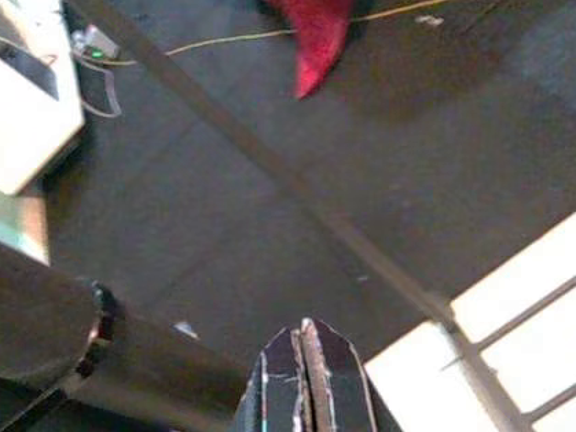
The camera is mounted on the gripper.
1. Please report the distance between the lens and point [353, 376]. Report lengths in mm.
82 mm
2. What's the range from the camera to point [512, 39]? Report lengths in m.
1.044 m
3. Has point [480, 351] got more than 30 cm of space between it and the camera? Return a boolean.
true
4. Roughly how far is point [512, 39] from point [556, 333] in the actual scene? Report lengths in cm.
55.4 cm
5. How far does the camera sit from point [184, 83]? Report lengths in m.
0.433 m
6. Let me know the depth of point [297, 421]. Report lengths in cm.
7.1 cm
